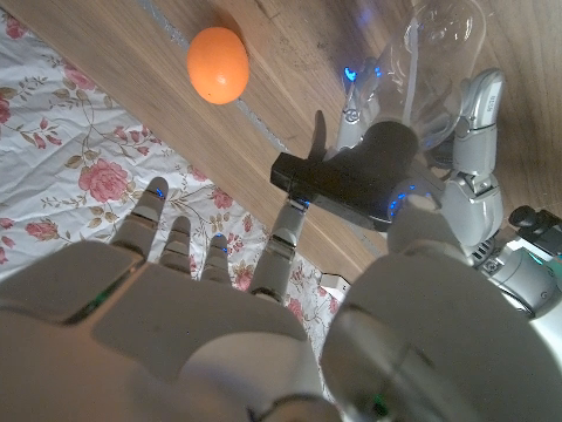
**Could a parallel gripper set to 45 mm close around the orange? Return a boolean.**
false

**In this picture, how far from the camera is the orange?**
I'd estimate 284 mm.

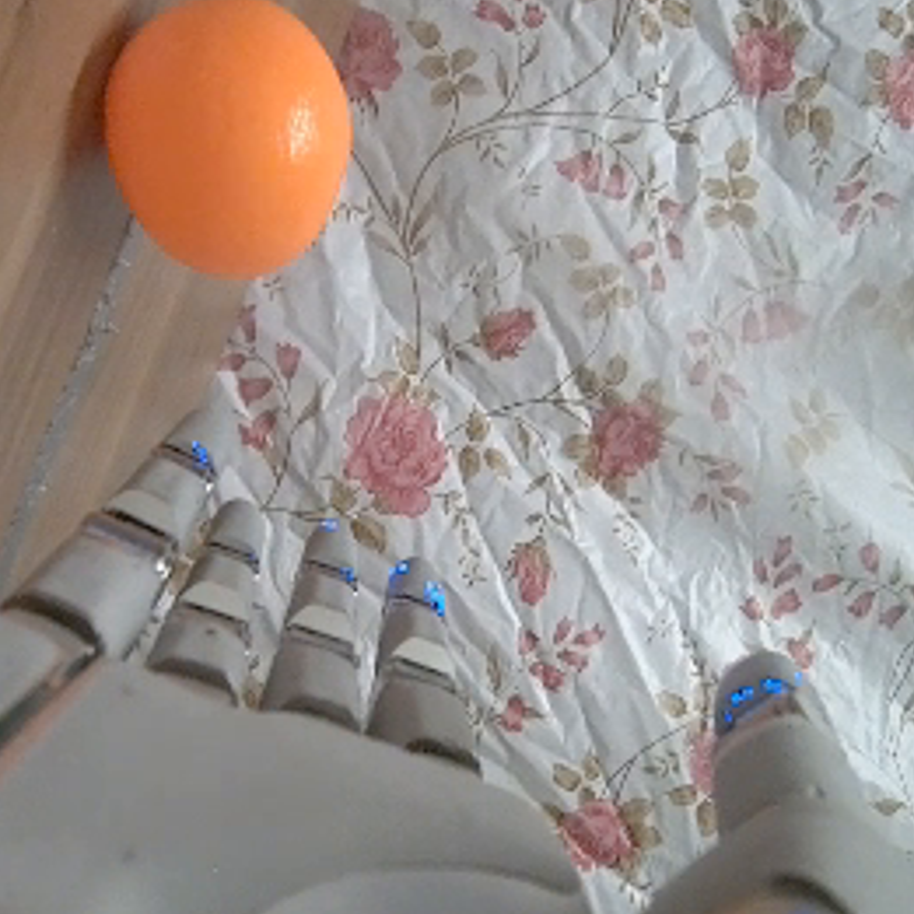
**In this picture, how far from the camera is the orange?**
I'd estimate 218 mm.

